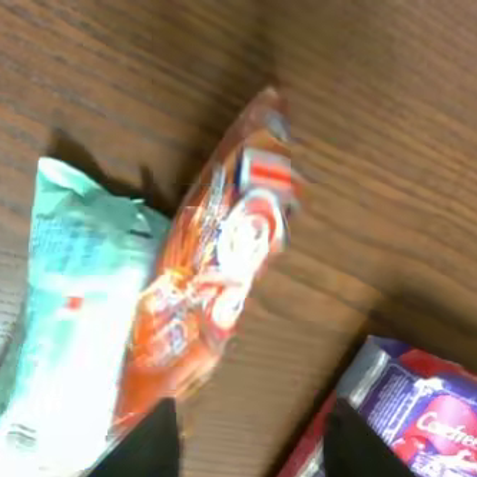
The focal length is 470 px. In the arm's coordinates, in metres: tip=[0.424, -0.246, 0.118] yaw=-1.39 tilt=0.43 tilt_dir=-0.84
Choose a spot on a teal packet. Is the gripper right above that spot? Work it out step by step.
Teal packet: at (36, 439)
Going straight down, the gripper lands at: (143, 273)
Gap right in the image ≈ -0.048 m
Gap up in the image ≈ -0.050 m
Image right, in the arm's axes = (cos(yaw), sin(yaw)) = (cos(-1.39), sin(-1.39)) = (0.180, -0.984)
Image up, in the arm's axes = (-sin(yaw), cos(yaw)) = (0.984, 0.180)
Move = gap right × image right + gap up × image up = -0.048 × (0.180, -0.984) + (-0.050) × (0.984, 0.180) = (-0.058, 0.038) m
New position = tip + move = (0.424, -0.246) + (-0.058, 0.038) = (0.366, -0.208) m
Distance to move = √((-0.058)² + 0.038²) = 0.069 m
Lined up (within 0.02 m)? 0.069 ≥ 0.02, so no
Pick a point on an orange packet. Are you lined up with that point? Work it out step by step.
Orange packet: at (227, 234)
Going straight down, the gripper lands at: (143, 273)
Gap right in the image ≈ 0.014 m
Gap up in the image ≈ 0.029 m
Image right, in the arm's axes = (cos(yaw), sin(yaw)) = (cos(-1.39), sin(-1.39)) = (0.180, -0.984)
Image up, in the arm's axes = (-sin(yaw), cos(yaw)) = (0.984, 0.180)
Move = gap right × image right + gap up × image up = 0.014 × (0.180, -0.984) + 0.029 × (0.984, 0.180) = (0.031, -0.009) m
New position = tip + move = (0.424, -0.246) + (0.031, -0.009) = (0.455, -0.255) m
Distance to move = √(0.031² + (-0.009)²) = 0.032 m
Lined up (within 0.02 m)? 0.032 ≥ 0.02, so no
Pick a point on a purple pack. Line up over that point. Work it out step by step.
Purple pack: at (476, 444)
Going straight down, the gripper lands at: (143, 273)
Gap right in the image ≈ 0.141 m
Gap up in the image ≈ -0.082 m
Image right, in the arm's axes = (cos(yaw), sin(yaw)) = (cos(-1.39), sin(-1.39)) = (0.180, -0.984)
Image up, in the arm's axes = (-sin(yaw), cos(yaw)) = (0.984, 0.180)
Move = gap right × image right + gap up × image up = 0.141 × (0.180, -0.984) + (-0.082) × (0.984, 0.180) = (-0.055, -0.154) m
New position = tip + move = (0.424, -0.246) + (-0.055, -0.154) = (0.369, -0.400) m
Distance to move = √((-0.055)² + (-0.154)²) = 0.164 m
Already lined up (within 0.02 m)? 0.164 ≥ 0.02, so no
